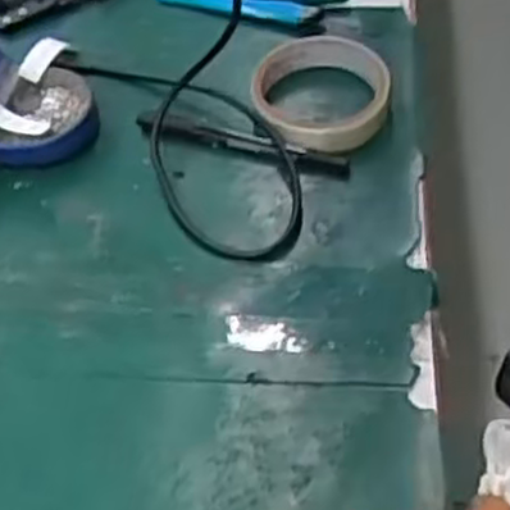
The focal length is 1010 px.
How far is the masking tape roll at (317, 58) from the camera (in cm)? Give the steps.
Edge pixels: (250, 94), (391, 94)
Actual size ≈ 9.0 cm
Size in pixels = 391 − 250 = 141 px
Distance from the camera = focal length × actual size / size in pixels = 1010 × 9.0 / 141 = 64.5 cm
